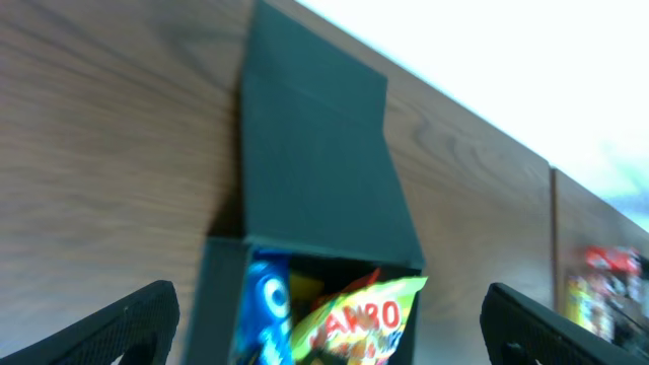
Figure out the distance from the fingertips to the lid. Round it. 19 cm
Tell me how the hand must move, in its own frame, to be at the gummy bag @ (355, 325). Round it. right by 2 cm, down by 15 cm and forward by 12 cm
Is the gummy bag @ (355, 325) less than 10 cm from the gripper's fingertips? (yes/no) no
